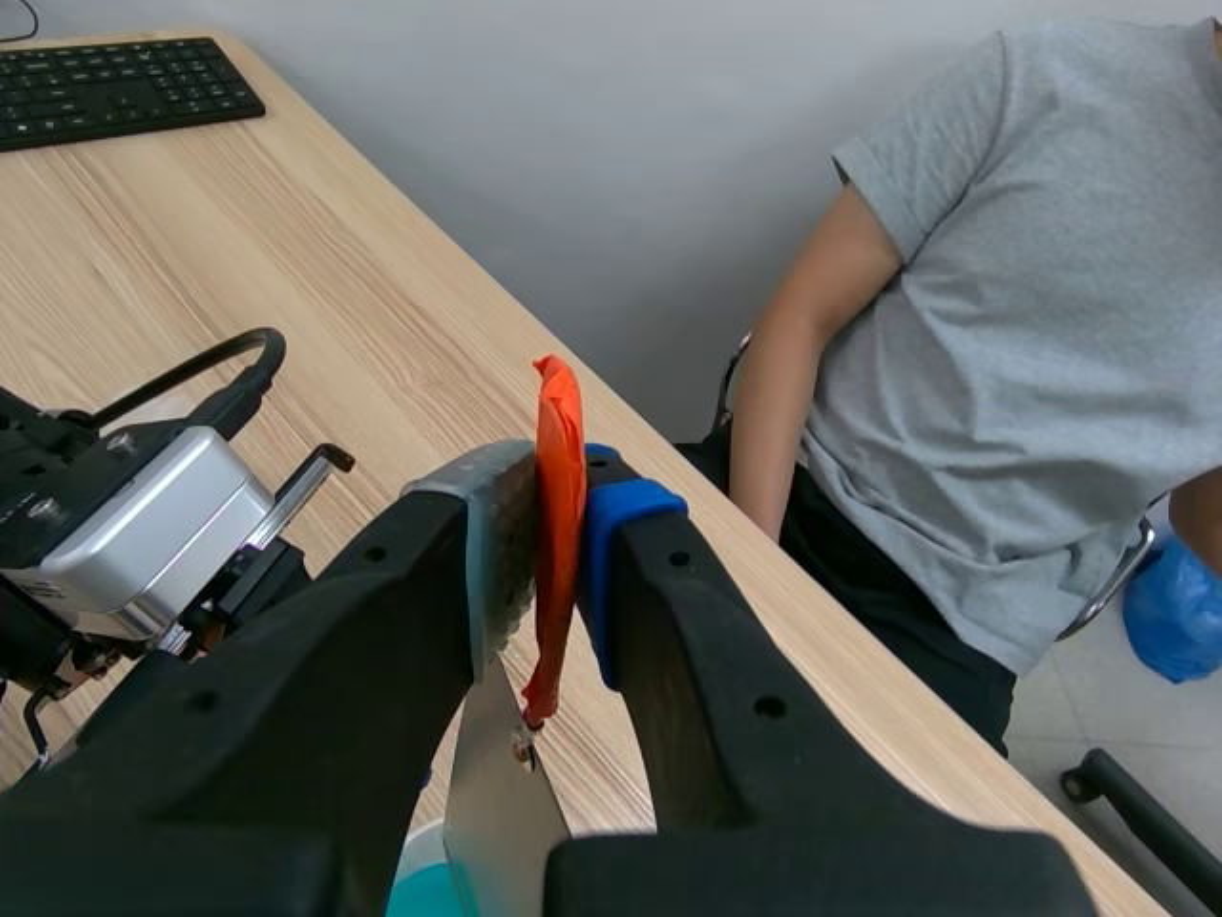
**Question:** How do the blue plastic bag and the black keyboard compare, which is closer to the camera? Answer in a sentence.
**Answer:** For the blue plastic bag versus the black keyboard, closer to the camera is the black keyboard.

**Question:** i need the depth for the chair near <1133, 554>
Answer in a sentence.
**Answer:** By my estimate, the chair near <1133, 554> is 0.818 m from the camera.

